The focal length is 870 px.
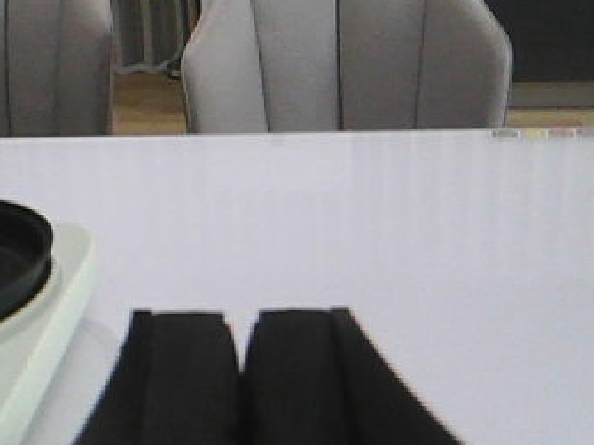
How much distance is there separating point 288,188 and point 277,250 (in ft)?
0.457

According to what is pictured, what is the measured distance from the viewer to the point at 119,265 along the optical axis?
2.236ft

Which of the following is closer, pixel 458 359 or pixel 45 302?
pixel 45 302

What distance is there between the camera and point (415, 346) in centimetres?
57.9

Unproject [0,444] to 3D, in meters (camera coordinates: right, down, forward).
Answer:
(-0.135, 0.101, 0.401)

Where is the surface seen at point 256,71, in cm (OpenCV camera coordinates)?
(-6.3, -23.3, 134.0)

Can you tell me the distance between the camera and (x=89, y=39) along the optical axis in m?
1.488

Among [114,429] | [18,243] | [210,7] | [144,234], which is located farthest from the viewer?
[210,7]

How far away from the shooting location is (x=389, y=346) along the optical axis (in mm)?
577

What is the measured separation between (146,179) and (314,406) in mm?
776

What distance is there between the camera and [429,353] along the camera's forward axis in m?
0.573

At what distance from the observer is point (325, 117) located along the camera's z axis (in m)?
1.382

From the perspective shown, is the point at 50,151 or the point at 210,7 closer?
the point at 50,151

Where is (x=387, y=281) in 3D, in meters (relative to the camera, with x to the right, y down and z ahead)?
(0.066, 0.043, 0.661)

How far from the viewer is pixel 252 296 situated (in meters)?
0.637

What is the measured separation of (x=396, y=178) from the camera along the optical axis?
858 mm

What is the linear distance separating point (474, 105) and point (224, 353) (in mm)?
1203

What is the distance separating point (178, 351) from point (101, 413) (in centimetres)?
1.4

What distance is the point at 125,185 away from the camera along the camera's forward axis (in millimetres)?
844

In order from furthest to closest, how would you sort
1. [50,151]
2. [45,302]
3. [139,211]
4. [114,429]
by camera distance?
[50,151], [139,211], [45,302], [114,429]

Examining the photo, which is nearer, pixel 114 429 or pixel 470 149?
pixel 114 429

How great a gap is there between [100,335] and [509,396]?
0.854ft

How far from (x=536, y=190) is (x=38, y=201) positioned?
0.461m
